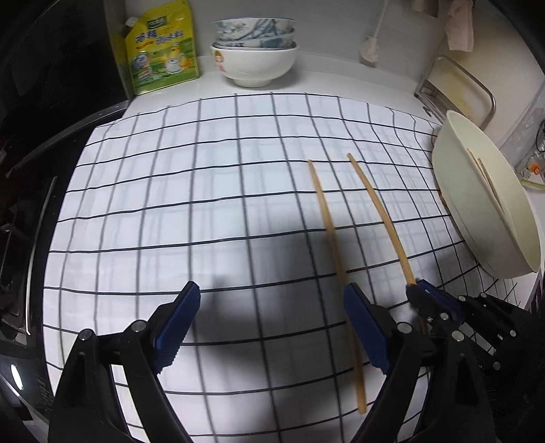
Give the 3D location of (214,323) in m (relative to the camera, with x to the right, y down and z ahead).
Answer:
(-0.040, 0.067, 0.133)

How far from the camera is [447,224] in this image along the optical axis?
0.19 metres

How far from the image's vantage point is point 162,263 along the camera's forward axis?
0.485 feet

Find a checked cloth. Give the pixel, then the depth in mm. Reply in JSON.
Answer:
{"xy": [204, 190], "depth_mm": 181}

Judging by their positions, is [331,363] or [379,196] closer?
[331,363]

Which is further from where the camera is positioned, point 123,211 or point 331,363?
point 123,211

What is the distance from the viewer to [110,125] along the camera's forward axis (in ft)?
0.68

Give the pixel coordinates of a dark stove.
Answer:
[19, 204]

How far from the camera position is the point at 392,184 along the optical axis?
0.21 m

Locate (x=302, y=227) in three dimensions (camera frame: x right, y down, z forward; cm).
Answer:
(2.5, -0.1, 17.2)

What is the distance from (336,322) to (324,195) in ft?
0.37

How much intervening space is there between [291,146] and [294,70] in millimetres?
258

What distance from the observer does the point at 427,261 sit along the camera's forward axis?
169 mm

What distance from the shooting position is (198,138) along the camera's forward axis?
0.21m

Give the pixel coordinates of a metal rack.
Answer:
(456, 88)

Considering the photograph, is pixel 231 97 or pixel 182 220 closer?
pixel 182 220

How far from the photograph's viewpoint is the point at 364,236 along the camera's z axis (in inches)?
6.86

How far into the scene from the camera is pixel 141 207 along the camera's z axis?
0.17m

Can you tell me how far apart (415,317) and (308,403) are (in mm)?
117

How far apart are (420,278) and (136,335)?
220 mm

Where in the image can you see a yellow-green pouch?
[160,51]
